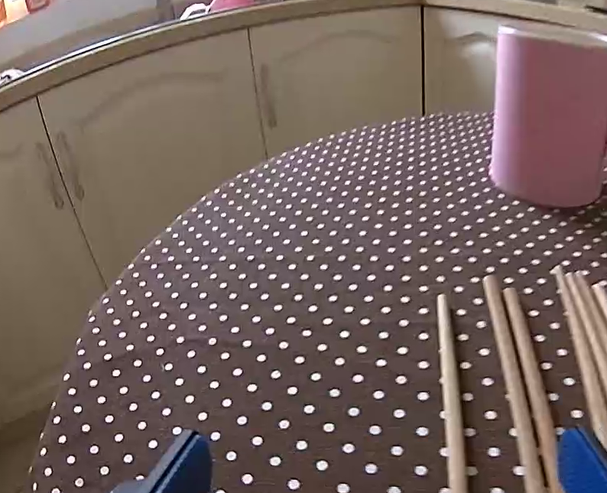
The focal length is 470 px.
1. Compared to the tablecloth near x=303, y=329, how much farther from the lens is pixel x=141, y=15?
1021 mm
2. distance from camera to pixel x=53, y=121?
786 mm
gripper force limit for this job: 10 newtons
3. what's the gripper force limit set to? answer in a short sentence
the gripper force limit is 10 newtons.
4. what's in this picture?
a table with a dark polka dot cloth holds some thin wooden sticks and a pink container, with cream cupboards behind it.
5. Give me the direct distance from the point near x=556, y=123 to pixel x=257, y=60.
786 mm
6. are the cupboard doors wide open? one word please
no
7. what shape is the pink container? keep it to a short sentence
it's shaped like a cylinder.
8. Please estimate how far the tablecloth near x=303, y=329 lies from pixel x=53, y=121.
800 mm
